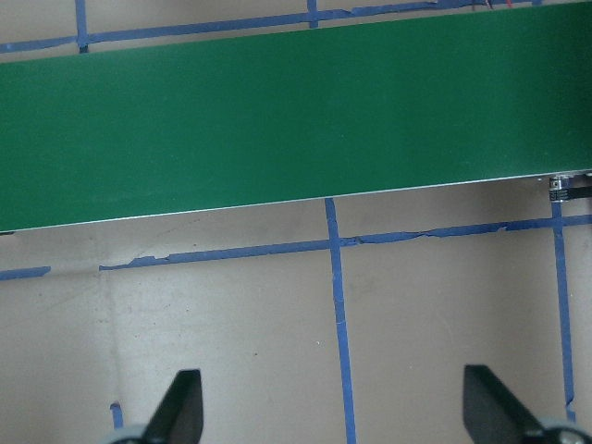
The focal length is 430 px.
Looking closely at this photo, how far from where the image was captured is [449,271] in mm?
457

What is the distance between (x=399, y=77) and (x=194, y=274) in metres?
0.281

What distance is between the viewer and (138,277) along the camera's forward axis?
1.494ft

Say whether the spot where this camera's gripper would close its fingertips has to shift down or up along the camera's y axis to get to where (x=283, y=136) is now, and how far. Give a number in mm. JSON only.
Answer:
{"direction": "up", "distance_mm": 134}

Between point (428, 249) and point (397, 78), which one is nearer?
point (397, 78)

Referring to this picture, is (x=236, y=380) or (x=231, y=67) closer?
(x=231, y=67)

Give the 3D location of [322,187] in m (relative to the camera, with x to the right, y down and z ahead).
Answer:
(0.022, -0.031, 0.381)

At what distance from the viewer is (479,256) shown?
45.6cm

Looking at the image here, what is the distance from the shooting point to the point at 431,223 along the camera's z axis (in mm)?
455

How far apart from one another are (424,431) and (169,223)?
13.85 inches

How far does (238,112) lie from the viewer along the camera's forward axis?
385 mm

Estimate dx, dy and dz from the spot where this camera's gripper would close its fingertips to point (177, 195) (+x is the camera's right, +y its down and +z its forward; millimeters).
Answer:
(-119, -81, 223)

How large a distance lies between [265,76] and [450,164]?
0.599 ft

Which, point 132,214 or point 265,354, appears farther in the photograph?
point 265,354

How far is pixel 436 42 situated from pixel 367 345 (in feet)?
1.003

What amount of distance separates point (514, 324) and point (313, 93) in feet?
1.054

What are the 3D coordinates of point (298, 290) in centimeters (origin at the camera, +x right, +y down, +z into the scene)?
(0.0, 7.3, 45.7)

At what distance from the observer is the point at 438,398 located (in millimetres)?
462

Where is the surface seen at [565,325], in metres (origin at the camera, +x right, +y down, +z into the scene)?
(0.287, 0.111, 0.459)

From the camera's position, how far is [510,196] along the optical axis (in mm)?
454

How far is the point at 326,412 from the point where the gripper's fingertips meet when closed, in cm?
33.6

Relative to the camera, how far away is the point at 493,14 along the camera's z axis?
1.242 ft

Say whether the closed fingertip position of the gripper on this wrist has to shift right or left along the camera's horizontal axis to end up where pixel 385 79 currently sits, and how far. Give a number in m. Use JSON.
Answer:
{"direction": "right", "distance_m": 0.066}

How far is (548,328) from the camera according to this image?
459 mm

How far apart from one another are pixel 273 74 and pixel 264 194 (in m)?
0.108
